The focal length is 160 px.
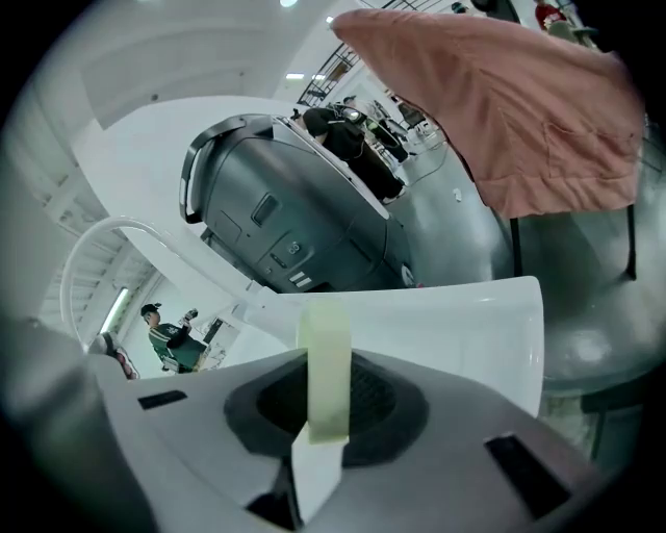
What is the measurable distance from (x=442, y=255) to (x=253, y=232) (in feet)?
2.813

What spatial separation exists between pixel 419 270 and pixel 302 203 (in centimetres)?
63.6

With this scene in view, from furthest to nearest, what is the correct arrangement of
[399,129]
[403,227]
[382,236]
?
[399,129]
[403,227]
[382,236]

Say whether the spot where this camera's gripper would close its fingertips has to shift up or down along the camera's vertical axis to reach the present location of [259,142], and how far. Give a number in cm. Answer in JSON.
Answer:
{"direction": "up", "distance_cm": 45.0}

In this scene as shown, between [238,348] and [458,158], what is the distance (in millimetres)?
2263

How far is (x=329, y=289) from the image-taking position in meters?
0.658

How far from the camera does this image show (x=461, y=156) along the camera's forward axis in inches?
15.05

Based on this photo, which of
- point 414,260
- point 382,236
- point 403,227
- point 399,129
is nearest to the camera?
point 382,236

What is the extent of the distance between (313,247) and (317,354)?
0.464 metres

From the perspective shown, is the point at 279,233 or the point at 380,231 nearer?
the point at 279,233

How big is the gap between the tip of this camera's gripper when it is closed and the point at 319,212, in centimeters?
43.6

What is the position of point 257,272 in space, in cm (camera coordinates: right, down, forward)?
(-37.3, 0.9, 74.5)

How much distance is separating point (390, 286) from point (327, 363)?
0.584 meters

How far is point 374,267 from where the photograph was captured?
0.568 m

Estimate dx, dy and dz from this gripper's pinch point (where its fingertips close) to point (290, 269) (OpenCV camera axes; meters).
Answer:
(-0.159, -0.058, 0.516)

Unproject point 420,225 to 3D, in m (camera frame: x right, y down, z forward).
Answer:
(0.594, -0.301, 0.946)

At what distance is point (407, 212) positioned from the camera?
1.160 m

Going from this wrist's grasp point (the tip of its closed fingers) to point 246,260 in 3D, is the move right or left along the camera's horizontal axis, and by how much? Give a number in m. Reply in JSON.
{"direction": "left", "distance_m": 0.411}

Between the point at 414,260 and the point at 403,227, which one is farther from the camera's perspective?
the point at 403,227

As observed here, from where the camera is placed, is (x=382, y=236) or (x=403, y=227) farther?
(x=403, y=227)

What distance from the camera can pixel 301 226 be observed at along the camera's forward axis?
1.590 ft

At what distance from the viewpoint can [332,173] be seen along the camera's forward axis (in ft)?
1.854

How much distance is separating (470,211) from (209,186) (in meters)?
1.269

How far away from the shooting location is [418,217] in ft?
3.359

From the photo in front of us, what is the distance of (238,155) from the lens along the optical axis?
0.370m

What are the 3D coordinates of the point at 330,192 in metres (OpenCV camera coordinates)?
(-0.005, -0.270, 0.508)

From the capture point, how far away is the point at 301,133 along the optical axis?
0.556m
